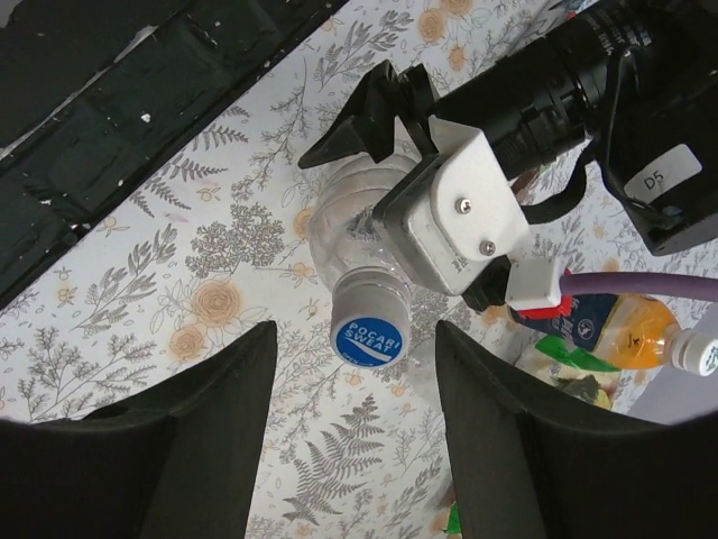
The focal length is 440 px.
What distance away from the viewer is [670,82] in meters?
0.174

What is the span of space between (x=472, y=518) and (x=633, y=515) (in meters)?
0.059

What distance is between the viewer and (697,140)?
0.528ft

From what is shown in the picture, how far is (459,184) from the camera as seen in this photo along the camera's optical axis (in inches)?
5.79

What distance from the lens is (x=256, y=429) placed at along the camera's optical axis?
0.391 feet

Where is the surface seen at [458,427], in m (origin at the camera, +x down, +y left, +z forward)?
(0.039, -0.025, 0.113)

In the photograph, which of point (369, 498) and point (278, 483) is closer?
point (278, 483)

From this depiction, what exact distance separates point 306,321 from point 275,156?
15.2 centimetres

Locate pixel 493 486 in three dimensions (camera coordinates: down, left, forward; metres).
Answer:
(0.041, -0.026, 0.084)

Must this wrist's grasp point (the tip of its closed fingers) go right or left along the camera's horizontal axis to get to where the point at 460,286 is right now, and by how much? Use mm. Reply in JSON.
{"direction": "right", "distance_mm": 38}

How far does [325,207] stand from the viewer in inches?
7.73

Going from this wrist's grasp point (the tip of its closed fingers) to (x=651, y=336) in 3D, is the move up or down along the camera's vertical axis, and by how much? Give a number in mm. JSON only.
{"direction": "down", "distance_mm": 29}

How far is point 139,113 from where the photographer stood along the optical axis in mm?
324

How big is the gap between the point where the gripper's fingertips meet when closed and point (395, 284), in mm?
28

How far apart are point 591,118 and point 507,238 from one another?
81 millimetres

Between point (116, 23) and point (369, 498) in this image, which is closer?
point (116, 23)

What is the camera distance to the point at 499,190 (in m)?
0.155

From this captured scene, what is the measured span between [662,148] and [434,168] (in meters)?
0.094

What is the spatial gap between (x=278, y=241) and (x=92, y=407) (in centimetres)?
20.2

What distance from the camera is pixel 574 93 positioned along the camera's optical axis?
19.2cm

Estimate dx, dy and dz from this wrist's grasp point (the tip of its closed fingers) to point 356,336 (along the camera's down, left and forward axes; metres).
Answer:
(0.003, 0.000, 0.008)

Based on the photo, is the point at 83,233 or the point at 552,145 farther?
the point at 83,233

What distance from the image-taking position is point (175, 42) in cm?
32.2

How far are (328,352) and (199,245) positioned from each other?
16.0 centimetres

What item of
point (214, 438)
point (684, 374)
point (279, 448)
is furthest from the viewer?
point (684, 374)

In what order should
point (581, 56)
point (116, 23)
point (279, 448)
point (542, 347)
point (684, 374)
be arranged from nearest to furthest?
point (581, 56) < point (116, 23) < point (279, 448) < point (542, 347) < point (684, 374)

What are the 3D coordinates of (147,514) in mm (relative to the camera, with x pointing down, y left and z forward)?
(35, 31, 64)
